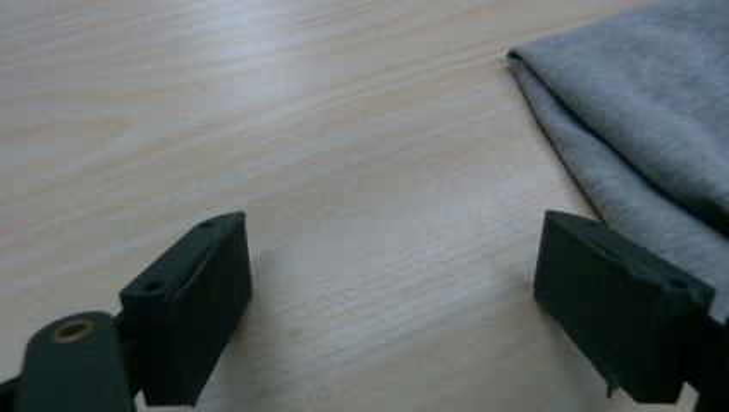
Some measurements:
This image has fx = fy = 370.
Estimate the distance between the camera and the garment at pixel 635,110.

4.4 inches.

How far do you reckon the garment at pixel 635,110 is from point 24,112?

8.1 inches.

Give me the depth of point 141,109.

5.3 inches.

